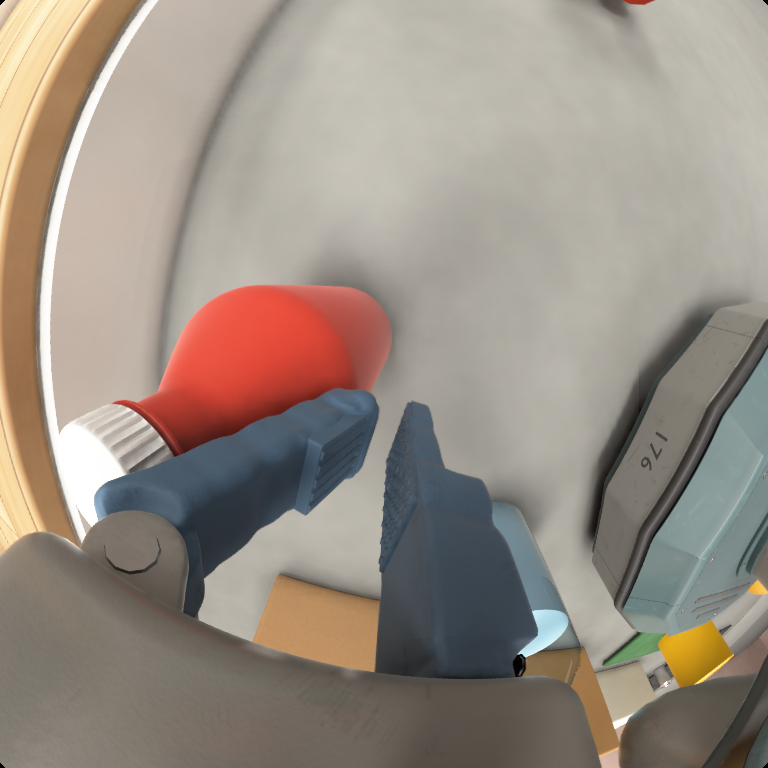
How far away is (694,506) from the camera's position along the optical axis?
0.626ft

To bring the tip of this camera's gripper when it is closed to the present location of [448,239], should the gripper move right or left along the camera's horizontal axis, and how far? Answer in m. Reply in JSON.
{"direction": "right", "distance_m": 0.058}

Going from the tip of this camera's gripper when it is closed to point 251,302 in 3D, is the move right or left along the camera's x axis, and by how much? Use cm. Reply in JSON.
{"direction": "left", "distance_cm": 5.9}

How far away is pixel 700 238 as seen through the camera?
259 millimetres

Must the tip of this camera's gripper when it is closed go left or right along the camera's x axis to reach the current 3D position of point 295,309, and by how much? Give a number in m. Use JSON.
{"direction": "left", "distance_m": 0.041}

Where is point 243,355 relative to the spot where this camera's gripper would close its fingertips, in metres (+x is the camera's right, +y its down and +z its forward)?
(-0.054, -0.031, -0.038)

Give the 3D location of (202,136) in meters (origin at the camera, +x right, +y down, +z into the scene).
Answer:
(-0.202, -0.276, 0.248)

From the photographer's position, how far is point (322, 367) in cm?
12.5

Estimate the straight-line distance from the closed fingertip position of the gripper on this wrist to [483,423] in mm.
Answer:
232

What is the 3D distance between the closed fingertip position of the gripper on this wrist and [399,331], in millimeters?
194

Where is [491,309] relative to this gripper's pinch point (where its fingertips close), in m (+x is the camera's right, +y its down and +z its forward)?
(0.104, -0.096, 0.168)

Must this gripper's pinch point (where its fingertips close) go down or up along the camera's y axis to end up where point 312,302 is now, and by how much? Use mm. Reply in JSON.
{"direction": "up", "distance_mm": 57}

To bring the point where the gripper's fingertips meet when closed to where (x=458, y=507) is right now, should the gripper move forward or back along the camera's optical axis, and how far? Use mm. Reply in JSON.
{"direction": "back", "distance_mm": 71}

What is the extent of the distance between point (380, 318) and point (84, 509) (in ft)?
0.78

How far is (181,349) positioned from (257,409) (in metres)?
0.04

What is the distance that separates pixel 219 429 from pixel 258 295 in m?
0.06

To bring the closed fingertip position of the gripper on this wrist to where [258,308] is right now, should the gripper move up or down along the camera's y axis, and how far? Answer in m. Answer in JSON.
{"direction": "up", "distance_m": 0.051}

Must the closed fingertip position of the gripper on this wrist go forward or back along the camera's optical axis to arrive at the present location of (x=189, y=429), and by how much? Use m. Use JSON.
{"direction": "back", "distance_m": 0.064}

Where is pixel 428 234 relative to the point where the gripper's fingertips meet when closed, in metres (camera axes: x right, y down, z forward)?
(0.038, -0.167, 0.149)

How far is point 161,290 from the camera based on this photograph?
30.3cm
